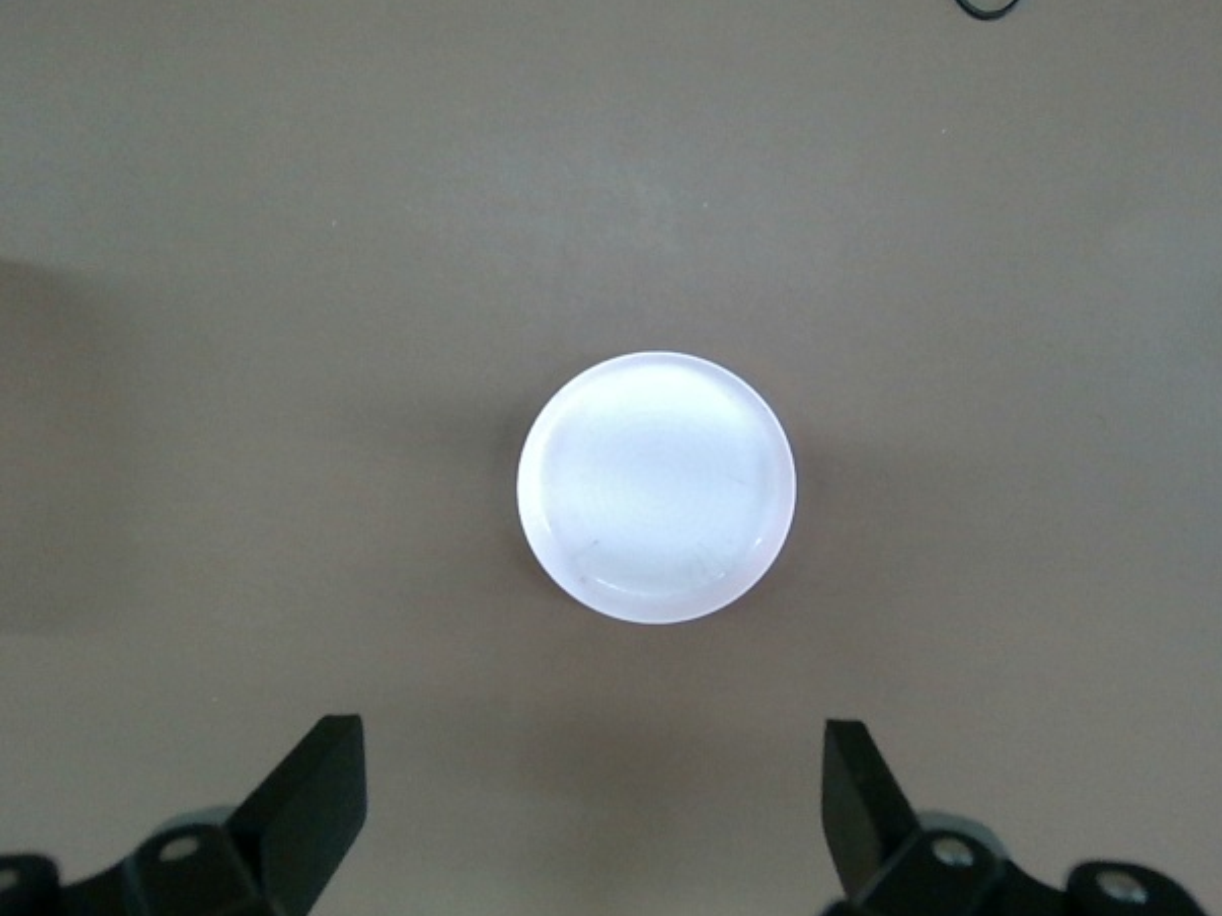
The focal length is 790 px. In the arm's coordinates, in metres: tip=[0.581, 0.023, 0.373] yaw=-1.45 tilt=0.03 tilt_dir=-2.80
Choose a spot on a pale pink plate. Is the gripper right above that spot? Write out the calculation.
Pale pink plate: at (655, 489)
Spot straight below the gripper: (628, 462)
Gap right in the image ≈ 0.019 m
Gap up in the image ≈ -0.019 m
Image right, in the arm's axes = (cos(yaw), sin(yaw)) = (cos(-1.45), sin(-1.45)) = (0.121, -0.993)
Image up, in the arm's axes = (-sin(yaw), cos(yaw)) = (0.993, 0.121)
Move = gap right · image right + gap up · image up = 0.019 · (0.121, -0.993) + (-0.019) · (0.993, 0.121) = (-0.017, -0.021) m
New position = tip + move = (0.581, 0.023) + (-0.017, -0.021) = (0.564, 0.002) m
Distance to move = √((-0.017)² + (-0.021)²) = 0.027 m
Lined up (within 0.02 m)? 0.027 ≥ 0.02, so no
